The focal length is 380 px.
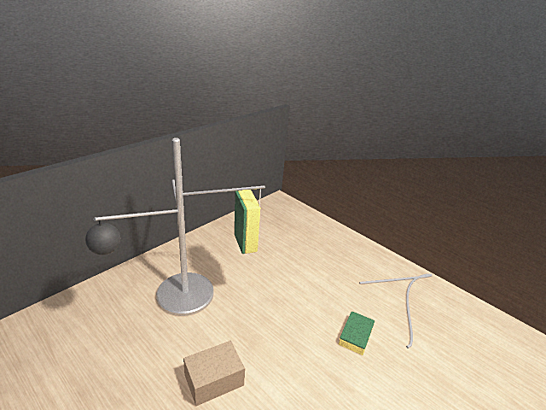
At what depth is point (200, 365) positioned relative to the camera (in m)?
0.71

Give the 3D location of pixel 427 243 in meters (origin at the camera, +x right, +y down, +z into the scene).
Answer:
(0.939, 0.235, 2.326)

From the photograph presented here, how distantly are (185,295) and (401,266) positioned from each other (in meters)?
0.60

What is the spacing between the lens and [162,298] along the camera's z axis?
0.90 meters

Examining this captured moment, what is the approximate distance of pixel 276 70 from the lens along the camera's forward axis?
9.007ft

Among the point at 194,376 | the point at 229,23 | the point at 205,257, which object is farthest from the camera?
the point at 229,23

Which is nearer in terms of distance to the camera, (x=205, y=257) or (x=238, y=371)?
(x=238, y=371)

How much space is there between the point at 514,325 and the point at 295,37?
2290mm

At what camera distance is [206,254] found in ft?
3.49

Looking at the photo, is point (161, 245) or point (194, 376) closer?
point (194, 376)

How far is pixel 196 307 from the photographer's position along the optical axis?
2.899 feet

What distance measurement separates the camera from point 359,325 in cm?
85.9

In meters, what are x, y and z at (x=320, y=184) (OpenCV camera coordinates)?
(0.352, -0.149, 2.850)

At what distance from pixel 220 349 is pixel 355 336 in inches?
11.57

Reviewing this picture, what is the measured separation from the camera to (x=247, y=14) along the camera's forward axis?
2512 mm

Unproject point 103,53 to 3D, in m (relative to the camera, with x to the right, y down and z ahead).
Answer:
(-1.091, -0.975, 2.471)

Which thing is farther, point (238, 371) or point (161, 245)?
point (161, 245)

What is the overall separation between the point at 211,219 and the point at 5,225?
0.55 m

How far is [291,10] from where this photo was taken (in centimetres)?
255.2

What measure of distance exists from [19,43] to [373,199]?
248.8cm

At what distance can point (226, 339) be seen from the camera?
83.1 centimetres

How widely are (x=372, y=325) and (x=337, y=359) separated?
114 millimetres

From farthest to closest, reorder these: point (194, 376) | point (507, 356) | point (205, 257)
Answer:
point (205, 257) > point (507, 356) > point (194, 376)
